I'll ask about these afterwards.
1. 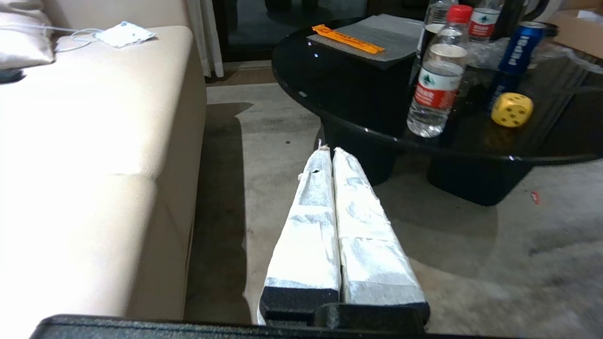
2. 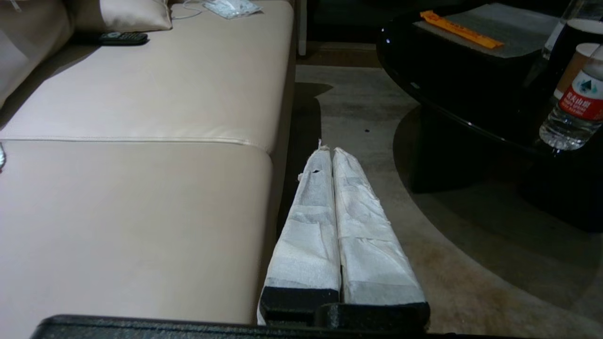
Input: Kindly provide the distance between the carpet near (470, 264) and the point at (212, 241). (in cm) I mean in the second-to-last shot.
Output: 74.3 cm
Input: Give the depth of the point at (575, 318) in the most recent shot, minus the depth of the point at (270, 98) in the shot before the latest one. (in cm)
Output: -87.3 cm
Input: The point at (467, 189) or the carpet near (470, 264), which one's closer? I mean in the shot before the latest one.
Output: the carpet near (470, 264)
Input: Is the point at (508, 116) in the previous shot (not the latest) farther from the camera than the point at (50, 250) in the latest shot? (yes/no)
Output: yes
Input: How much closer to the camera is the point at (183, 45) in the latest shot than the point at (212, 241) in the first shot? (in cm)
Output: 13.3 cm
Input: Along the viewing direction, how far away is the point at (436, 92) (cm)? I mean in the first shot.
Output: 50.3 cm
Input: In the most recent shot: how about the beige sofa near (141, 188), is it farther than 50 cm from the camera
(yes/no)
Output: no
